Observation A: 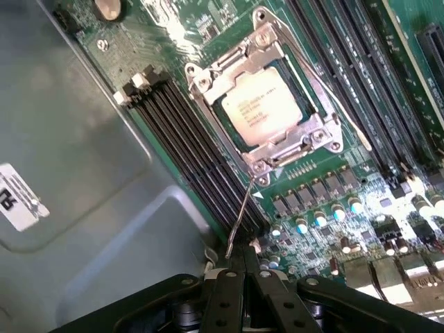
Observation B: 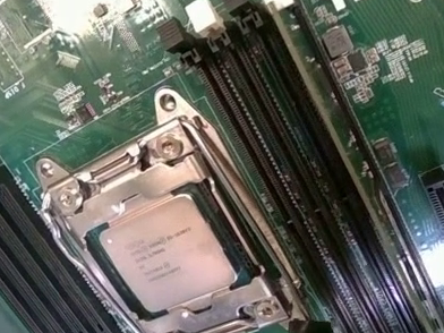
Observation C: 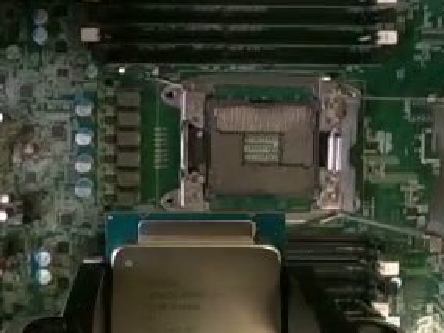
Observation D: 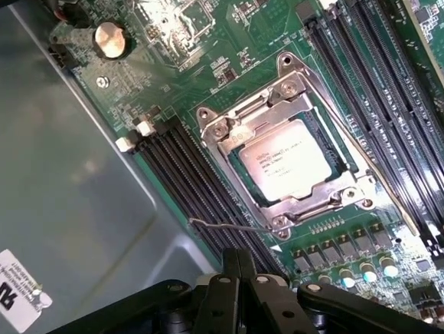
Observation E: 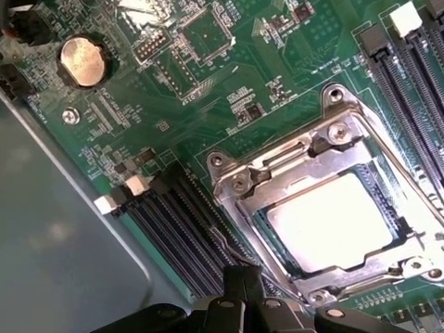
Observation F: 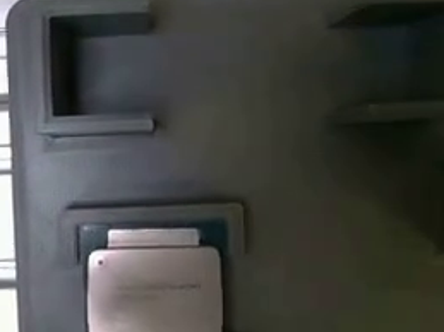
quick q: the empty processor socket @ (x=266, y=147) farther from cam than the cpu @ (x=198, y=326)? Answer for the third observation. yes
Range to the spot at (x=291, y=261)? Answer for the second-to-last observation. 17.3 cm
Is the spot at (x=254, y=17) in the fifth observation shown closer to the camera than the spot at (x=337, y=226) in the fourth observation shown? yes
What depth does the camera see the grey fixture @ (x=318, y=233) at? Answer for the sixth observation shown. 22.9 cm
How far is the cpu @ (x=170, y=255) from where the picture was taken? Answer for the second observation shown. 16.3 cm
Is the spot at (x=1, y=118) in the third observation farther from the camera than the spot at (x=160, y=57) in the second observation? yes
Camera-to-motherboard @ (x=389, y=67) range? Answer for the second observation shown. 13.1 cm
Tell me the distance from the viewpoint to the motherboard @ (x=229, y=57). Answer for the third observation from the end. 16.6 cm
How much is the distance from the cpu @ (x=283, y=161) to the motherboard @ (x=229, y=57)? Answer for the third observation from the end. 6.6 cm
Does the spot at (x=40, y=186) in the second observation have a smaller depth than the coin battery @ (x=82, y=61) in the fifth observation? no
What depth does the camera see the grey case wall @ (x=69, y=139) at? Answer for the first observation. 16.2 cm
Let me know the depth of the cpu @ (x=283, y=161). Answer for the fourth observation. 17.4 cm
